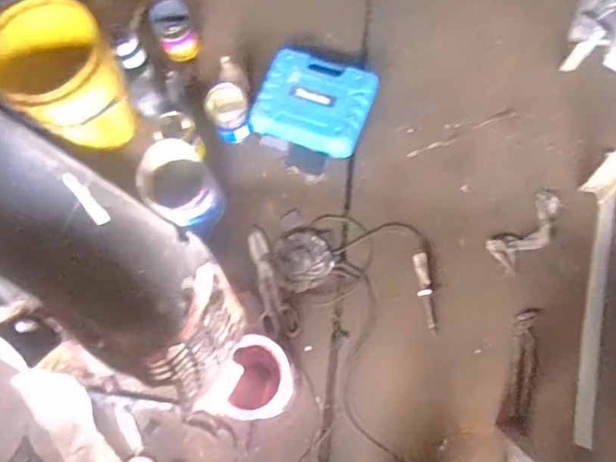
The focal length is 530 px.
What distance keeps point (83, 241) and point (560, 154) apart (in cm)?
127.2

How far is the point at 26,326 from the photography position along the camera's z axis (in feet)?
3.551

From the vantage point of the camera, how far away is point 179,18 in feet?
4.606

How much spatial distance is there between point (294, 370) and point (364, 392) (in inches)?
6.64

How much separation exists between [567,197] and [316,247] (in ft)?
2.029

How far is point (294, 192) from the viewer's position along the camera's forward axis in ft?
4.479

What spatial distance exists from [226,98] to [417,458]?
96.1 centimetres

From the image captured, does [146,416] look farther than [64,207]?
No

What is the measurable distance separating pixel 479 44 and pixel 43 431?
1.506 meters

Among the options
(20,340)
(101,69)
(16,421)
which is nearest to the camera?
(20,340)

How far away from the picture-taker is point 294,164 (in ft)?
4.540

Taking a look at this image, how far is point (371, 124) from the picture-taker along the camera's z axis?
1.450 m

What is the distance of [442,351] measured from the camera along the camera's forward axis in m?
1.206

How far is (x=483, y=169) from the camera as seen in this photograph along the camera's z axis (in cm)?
133.9

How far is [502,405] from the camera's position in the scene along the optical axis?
1.147 meters

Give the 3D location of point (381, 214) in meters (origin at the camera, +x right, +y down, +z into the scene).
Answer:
(0.181, -0.039, 1.298)

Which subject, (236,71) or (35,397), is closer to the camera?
(35,397)

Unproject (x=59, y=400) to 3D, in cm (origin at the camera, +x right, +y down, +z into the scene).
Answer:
(-57.7, 39.4, 120.5)

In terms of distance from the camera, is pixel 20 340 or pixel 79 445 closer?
pixel 20 340

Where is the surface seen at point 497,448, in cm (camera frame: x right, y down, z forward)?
(42.4, 48.5, 115.2)

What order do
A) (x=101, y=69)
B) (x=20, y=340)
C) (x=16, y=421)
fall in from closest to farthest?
(x=20, y=340)
(x=16, y=421)
(x=101, y=69)

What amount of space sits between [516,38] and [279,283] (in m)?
0.942

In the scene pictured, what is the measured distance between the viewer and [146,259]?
1.321 m
